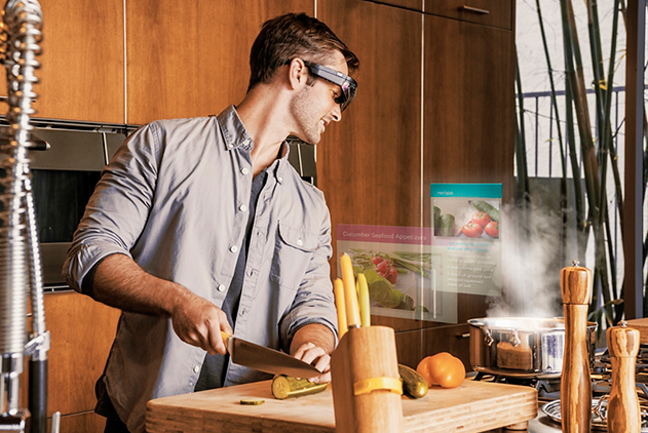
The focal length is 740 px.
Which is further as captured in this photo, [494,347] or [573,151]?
[573,151]

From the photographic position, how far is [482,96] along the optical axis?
11.6ft

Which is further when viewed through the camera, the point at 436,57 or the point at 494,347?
the point at 436,57

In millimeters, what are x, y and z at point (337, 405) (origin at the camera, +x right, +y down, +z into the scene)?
(12, 177, 689)

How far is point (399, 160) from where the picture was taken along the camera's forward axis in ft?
10.7

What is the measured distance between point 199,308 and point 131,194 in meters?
0.31

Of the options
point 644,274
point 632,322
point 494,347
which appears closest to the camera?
point 494,347

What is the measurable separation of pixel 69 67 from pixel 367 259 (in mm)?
1516

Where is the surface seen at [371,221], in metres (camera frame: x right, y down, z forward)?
(0.20, 0.02, 3.17)

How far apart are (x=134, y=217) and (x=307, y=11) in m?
1.81

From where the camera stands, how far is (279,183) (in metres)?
1.49

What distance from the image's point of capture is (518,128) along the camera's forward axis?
3.64 metres

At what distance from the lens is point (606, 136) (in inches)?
133

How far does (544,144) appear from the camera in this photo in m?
3.56

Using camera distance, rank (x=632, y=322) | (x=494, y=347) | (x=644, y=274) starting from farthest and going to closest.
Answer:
(x=644, y=274) → (x=632, y=322) → (x=494, y=347)

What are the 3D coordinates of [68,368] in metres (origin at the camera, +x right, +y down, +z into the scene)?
(-0.77, 0.46, 2.22)

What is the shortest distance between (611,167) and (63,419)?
8.35 feet

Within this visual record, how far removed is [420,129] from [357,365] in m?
2.79

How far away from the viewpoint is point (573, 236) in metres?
3.47

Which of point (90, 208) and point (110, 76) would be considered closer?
point (90, 208)

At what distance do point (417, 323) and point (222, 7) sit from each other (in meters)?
1.60

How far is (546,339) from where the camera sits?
48.3 inches

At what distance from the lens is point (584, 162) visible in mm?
3429
